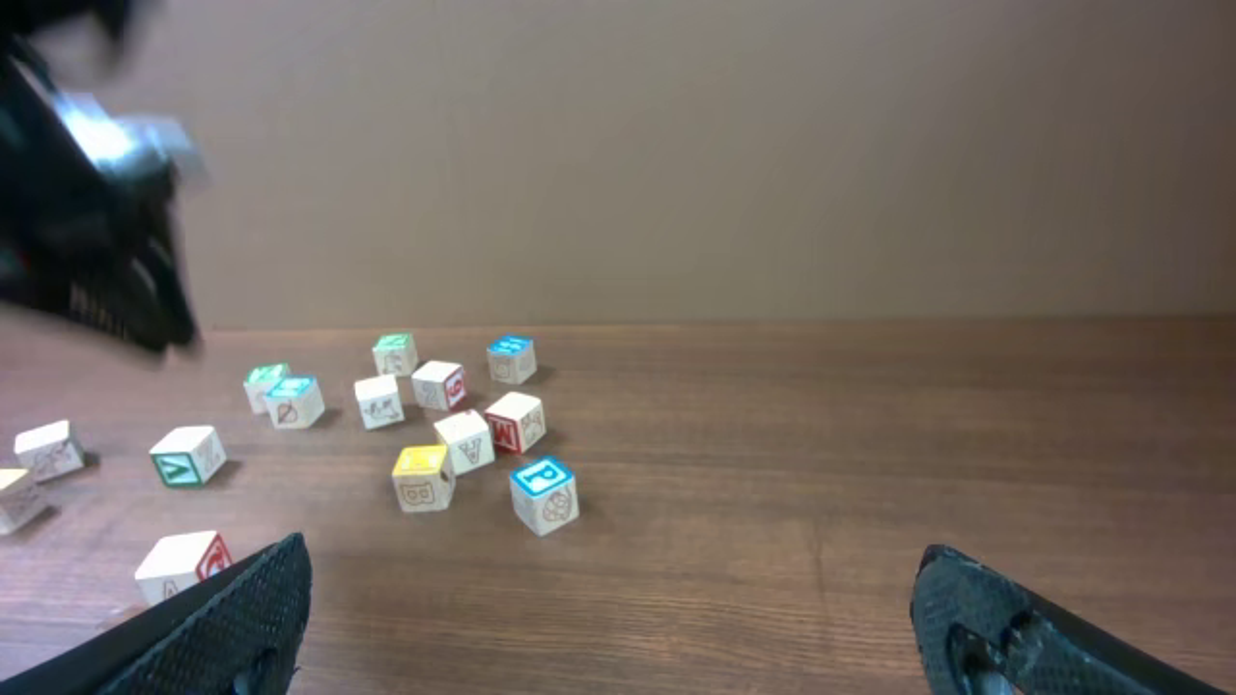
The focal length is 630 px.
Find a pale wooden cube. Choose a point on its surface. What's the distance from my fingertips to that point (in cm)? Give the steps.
Where the fingertips would meet: at (610, 576), depth ≈ 9.5 cm
Pale wooden cube: at (543, 481), depth ≈ 36.7 cm
Forward = object depth − fingertip depth = 36.7 − 9.5 = 27.2 cm
Right of the fingertips ≈ -4.0 cm
Down from the fingertips ≈ 4.5 cm
Distance = √(forward² + right² + down²) = √(27.2² + (-4.0)² + 4.5²) = 27.9 cm
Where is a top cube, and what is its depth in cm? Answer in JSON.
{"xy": [512, 356], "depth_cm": 52.8}
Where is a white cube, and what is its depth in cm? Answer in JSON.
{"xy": [190, 556], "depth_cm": 32.9}
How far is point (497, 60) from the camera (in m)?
0.544
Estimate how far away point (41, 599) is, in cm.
34.9
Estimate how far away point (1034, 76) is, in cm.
50.2
